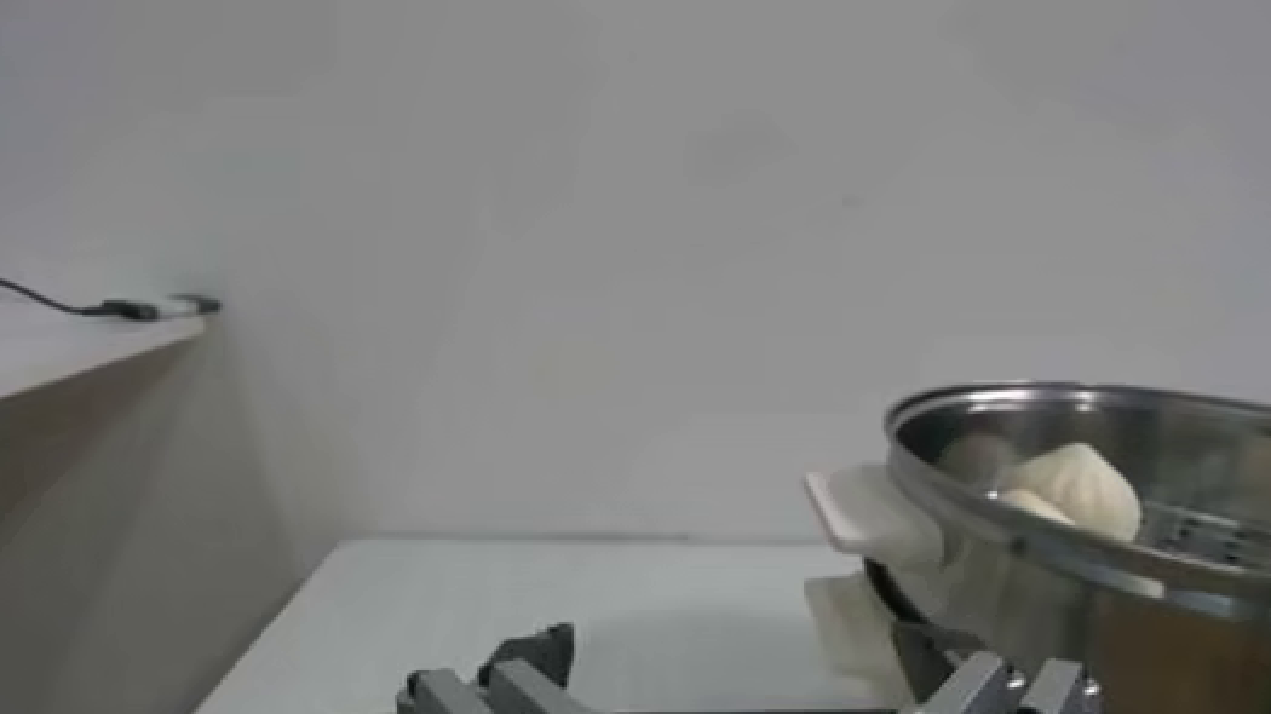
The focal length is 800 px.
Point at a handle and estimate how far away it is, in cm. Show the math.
Location: (877, 528)
Endpoints: (819, 516), (928, 516)
Span in pixels = 928 − 819 = 109 px
Real span ≈ 4.6 cm
Depth = focal length × real span ÷ span in pixels = 800 × 4.6 ÷ 109 = 33.8 cm
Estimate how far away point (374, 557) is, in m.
0.712
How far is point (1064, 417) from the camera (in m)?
0.496
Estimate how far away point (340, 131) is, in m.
0.642
